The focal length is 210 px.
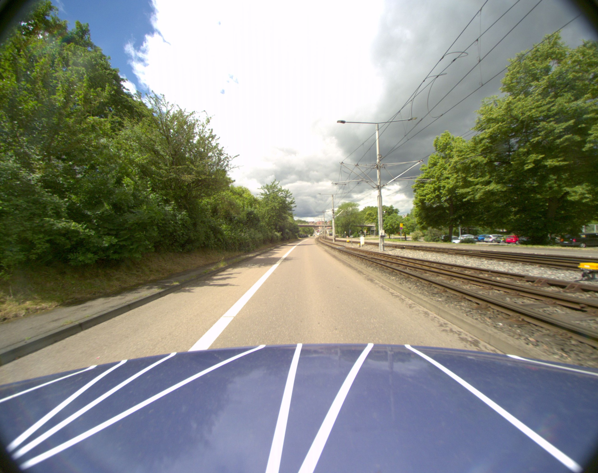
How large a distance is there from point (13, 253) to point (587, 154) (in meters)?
33.0

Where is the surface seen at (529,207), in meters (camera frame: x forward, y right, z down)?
(19.45, 21.27, -2.88)

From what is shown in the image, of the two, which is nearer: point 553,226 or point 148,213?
point 148,213

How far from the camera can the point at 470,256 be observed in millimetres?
11939

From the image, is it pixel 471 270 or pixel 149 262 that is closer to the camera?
pixel 471 270

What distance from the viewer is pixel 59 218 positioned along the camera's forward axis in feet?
17.3

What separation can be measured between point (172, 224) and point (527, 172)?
23791 mm

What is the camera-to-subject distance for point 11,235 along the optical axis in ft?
14.8

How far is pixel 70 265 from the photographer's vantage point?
574 centimetres

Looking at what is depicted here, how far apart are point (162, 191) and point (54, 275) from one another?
649 centimetres

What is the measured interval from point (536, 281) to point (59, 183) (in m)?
14.2

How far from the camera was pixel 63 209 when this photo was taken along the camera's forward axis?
216 inches

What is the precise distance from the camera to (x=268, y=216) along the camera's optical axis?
34829mm

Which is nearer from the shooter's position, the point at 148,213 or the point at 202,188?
the point at 148,213

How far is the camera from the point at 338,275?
28.6 feet

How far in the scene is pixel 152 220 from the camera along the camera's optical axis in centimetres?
759

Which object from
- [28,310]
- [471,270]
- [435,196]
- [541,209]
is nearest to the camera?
[28,310]

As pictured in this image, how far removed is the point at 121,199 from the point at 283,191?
31504mm

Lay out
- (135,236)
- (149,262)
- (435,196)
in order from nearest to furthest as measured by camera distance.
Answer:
(135,236) → (149,262) → (435,196)

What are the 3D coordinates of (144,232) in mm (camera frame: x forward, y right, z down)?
(8893, -6583, -281)

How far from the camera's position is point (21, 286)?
4911 millimetres

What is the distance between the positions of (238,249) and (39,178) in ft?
44.4

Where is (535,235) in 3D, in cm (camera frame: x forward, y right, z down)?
(1623, 1820, -24)
